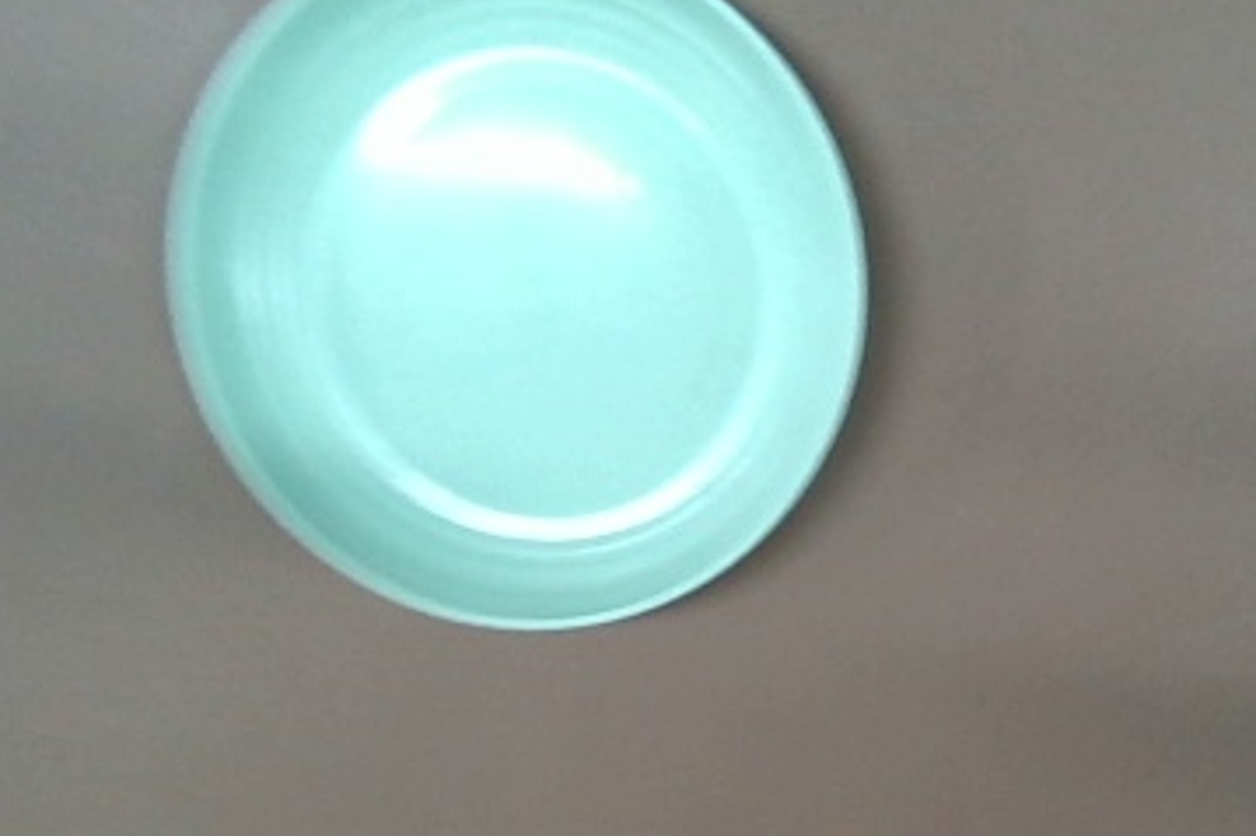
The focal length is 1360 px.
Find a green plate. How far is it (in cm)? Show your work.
Pixel: (516, 225)
Opposite edges: (169, 272), (862, 272)
Size in pixels = 862 − 169 = 693 px
True size ≈ 20.0 cm
Depth = focal length × true size / size in pixels = 1360 × 20.0 / 693 = 39.2 cm
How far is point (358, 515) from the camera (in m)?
0.417
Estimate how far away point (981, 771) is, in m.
0.445
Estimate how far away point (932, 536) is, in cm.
42.6
